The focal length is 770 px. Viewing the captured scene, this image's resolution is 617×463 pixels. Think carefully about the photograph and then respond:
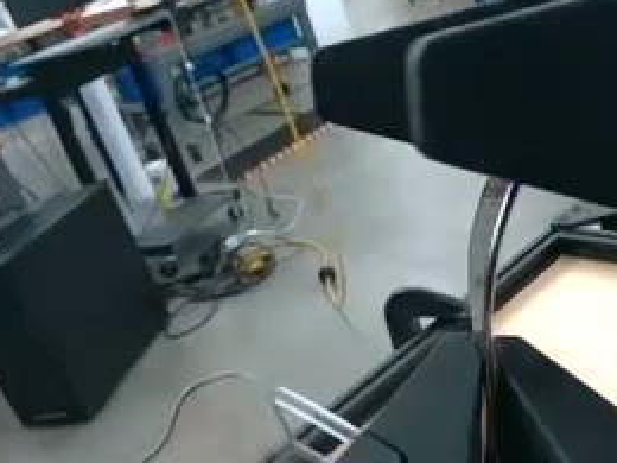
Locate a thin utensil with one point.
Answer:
(480, 283)

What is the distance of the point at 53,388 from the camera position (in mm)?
2404

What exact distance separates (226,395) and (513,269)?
1.80 metres

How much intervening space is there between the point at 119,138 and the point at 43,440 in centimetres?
172.2

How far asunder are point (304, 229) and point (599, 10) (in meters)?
3.25

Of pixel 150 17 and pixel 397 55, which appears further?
pixel 150 17

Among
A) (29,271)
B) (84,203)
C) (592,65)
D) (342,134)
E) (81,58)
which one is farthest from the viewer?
(342,134)

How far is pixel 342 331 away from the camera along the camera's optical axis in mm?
2454

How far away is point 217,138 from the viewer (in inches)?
158.42

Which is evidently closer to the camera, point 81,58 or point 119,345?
point 119,345

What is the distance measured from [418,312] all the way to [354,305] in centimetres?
196.5

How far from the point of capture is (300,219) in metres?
3.42

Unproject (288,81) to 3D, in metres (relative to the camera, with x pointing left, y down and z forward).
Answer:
(0.122, -1.034, 5.388)

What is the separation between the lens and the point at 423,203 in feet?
10.38

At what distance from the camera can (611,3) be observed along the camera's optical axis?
69mm

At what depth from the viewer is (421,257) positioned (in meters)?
2.73

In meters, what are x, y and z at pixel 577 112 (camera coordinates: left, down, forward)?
(-0.026, -0.012, 0.072)

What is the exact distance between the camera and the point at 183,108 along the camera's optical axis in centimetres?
392.8
